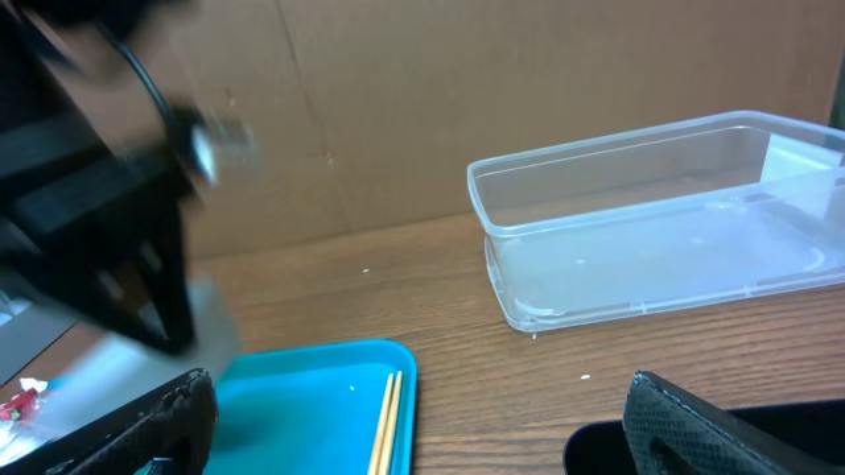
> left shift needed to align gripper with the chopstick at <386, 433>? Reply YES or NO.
YES
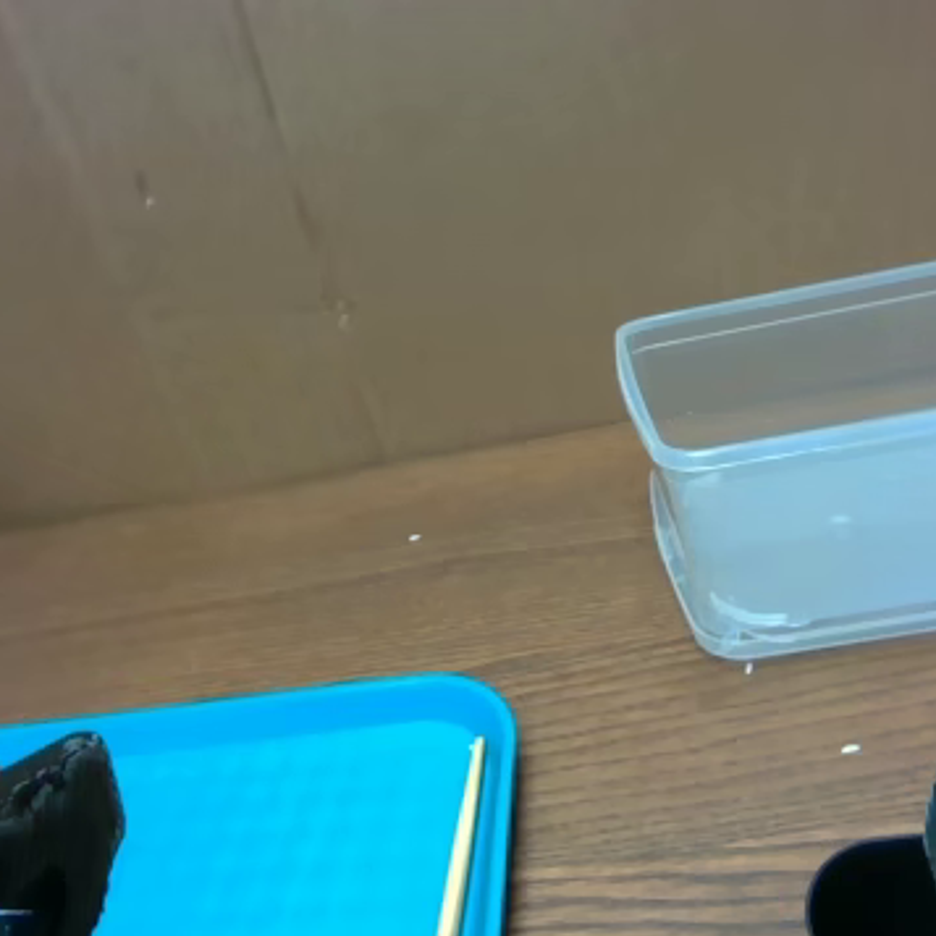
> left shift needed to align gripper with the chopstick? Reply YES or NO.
YES
